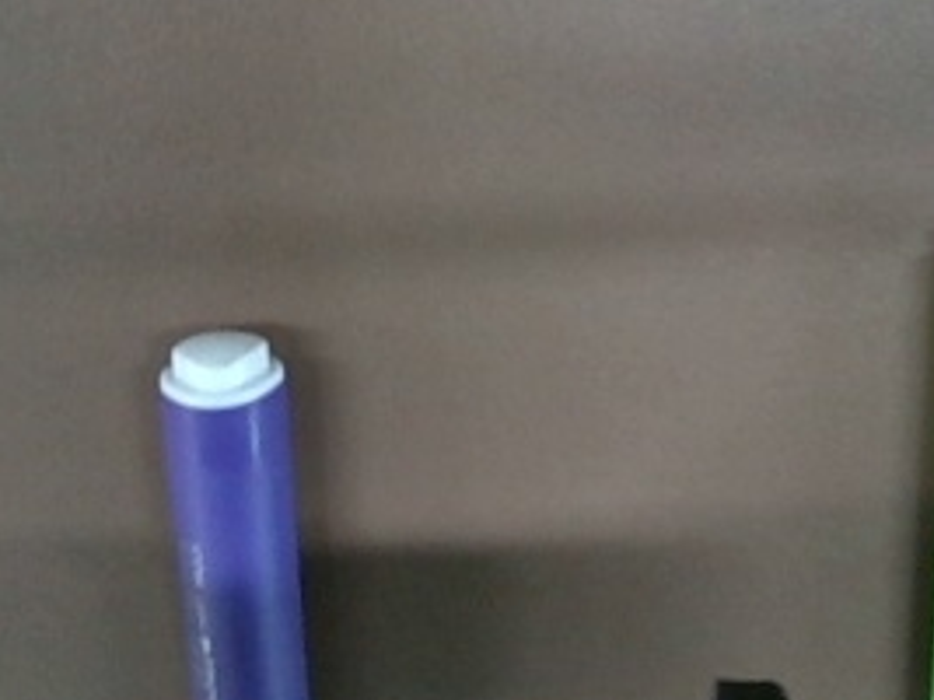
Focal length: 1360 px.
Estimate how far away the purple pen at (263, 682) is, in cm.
17.6
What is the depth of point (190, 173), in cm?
16.9
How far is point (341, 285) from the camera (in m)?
0.172
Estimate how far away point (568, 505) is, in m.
0.180
